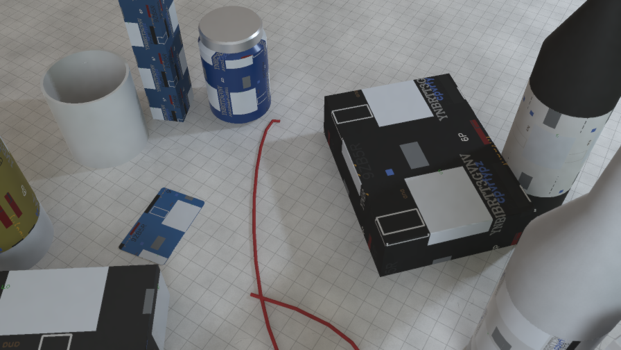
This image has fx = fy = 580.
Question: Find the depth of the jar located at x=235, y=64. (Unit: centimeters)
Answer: about 62.4 cm

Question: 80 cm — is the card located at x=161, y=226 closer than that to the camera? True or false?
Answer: true

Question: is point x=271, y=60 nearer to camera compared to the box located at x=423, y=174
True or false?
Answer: false

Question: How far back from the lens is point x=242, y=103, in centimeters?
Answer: about 66.8 cm

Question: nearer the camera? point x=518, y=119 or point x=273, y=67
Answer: point x=518, y=119

